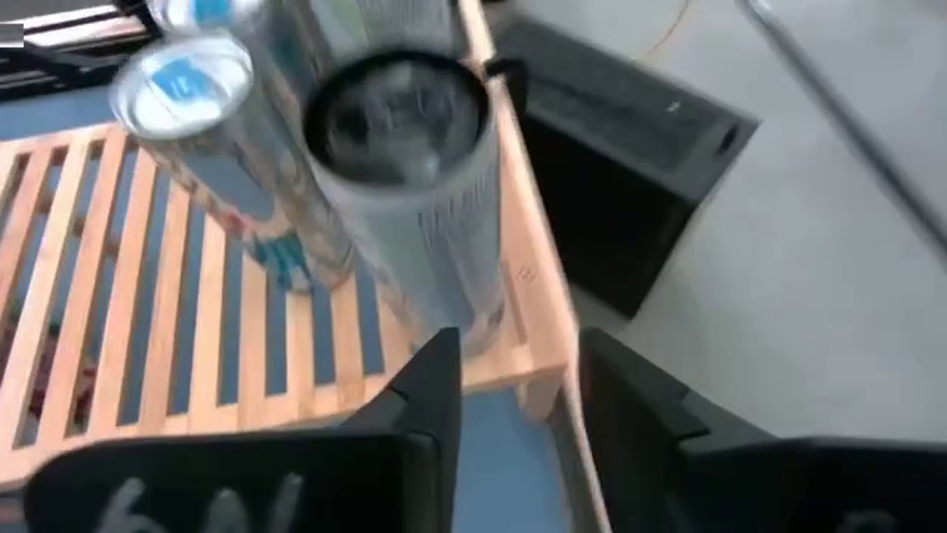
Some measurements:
1. How much do the fingers need to go left or right to get in line with the silvery can @ <193, 105> in millimeters? A rough figure will do. Format: JSON Positive means right.
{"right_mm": -114}
2. How far forward is the silvery can @ <193, 105>, measured from the fingertips along where the gripper points in millimeters? A rough figure will do. Format: JSON
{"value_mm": 85}
3. Quick one: in the hand's frame, is the silvery can @ <193, 105> up or down from the tool line, and how far in millimeters? A rough figure will do. Format: JSON Positive means up.
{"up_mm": 51}
